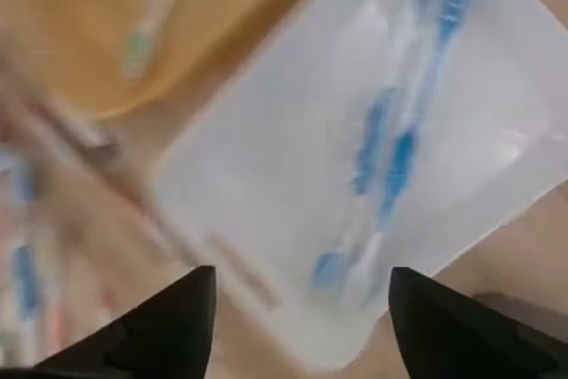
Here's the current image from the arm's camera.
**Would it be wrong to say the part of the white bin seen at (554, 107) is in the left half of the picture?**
yes

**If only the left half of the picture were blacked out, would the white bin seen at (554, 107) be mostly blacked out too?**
no

